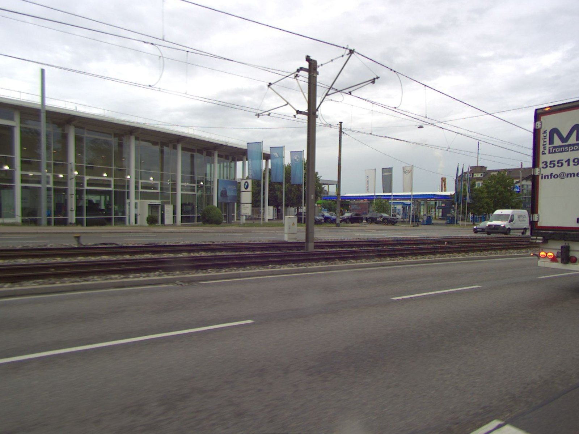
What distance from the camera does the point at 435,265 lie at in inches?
473

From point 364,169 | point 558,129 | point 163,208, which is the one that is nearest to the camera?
point 558,129

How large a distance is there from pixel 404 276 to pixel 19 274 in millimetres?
9361

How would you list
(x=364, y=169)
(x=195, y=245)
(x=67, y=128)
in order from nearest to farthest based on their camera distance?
(x=195, y=245) → (x=67, y=128) → (x=364, y=169)

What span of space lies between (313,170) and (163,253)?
6536 mm

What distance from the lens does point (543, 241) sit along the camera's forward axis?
7846mm

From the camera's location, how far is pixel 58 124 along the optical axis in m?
30.3

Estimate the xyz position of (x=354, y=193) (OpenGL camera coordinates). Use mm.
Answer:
(14115, 4973, -78143)

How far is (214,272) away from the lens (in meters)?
8.66

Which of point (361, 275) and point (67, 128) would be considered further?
point (67, 128)

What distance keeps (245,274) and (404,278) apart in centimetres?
400

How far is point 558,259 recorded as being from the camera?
755 cm

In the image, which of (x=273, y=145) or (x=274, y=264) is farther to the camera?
(x=273, y=145)

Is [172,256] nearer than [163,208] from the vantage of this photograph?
Yes

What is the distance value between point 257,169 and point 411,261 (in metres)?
24.6

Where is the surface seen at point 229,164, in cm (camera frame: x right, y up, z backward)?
(-890, 746, -5243)

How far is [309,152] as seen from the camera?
570 inches

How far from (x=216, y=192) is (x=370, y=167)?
25.7 metres

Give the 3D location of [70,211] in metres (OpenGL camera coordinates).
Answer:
(-16.48, 0.37, -26.35)

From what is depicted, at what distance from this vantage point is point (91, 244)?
1310 cm

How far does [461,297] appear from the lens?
707cm

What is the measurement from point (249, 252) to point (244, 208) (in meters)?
23.1

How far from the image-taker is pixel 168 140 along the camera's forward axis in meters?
37.9
